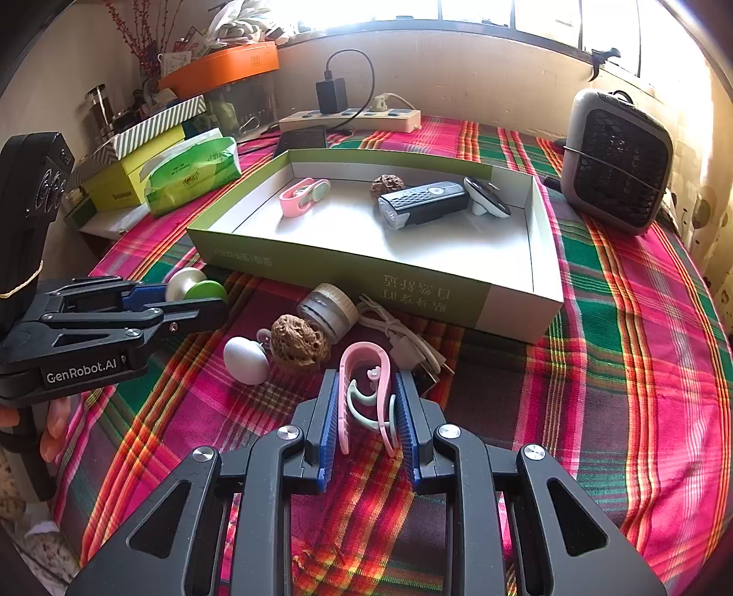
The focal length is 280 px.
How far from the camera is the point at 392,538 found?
84mm

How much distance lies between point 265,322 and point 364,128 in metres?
0.381

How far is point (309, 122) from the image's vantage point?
414mm

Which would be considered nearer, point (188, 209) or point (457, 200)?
point (457, 200)

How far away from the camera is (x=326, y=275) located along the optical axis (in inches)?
5.99

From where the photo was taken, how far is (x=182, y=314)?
12.6 cm

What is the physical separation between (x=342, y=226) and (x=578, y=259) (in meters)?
0.191

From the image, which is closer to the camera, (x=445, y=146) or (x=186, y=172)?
(x=186, y=172)

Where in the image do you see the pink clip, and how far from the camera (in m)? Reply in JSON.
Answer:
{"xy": [367, 389], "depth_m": 0.124}

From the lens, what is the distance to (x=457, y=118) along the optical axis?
1.494ft

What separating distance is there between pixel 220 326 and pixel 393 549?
146 millimetres

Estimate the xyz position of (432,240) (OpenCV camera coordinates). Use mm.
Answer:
(48, -48, 191)

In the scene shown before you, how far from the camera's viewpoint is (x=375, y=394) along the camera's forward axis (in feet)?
0.373

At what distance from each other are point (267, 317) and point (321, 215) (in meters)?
0.104

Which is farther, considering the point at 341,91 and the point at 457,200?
the point at 341,91

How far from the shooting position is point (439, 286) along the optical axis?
0.420ft

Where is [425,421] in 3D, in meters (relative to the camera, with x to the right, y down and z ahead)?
(0.019, 0.036, 0.083)

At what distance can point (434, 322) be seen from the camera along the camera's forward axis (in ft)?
0.484
